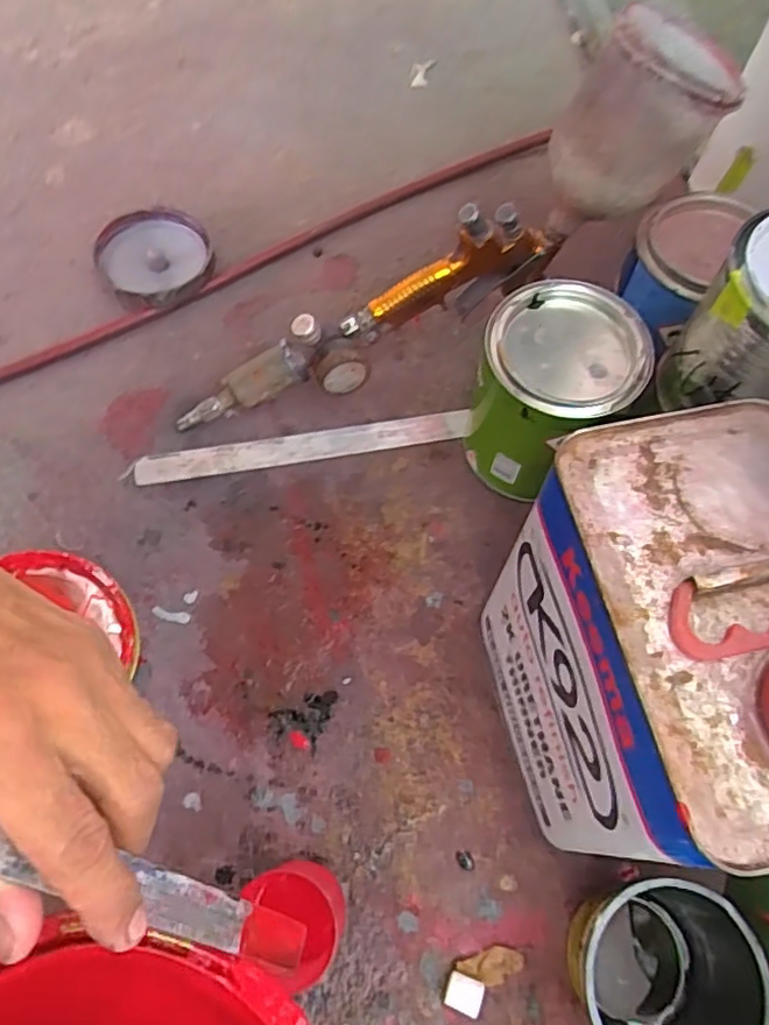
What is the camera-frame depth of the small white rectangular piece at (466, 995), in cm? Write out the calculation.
Edges: (445, 987), (482, 1004)
True span parallel to the image plane ≈ 2.4 cm
Apparent span = √((482 - 445)² + (1004 - 987)²) = 41 px
Focal length ≈ 680 px
Depth = focal length · true span / apparent span = 680 · 2.4 / 41 = 39.8 cm
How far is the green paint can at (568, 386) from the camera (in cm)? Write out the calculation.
Edges: (472, 472), (635, 310)
True span parallel to the image plane ≈ 17.0 cm
Apparent span = √((635 - 472)² + (472 - 310)²) = 230 px
Depth = focal length · true span / apparent span = 680 · 17.0 / 230 = 50.3 cm
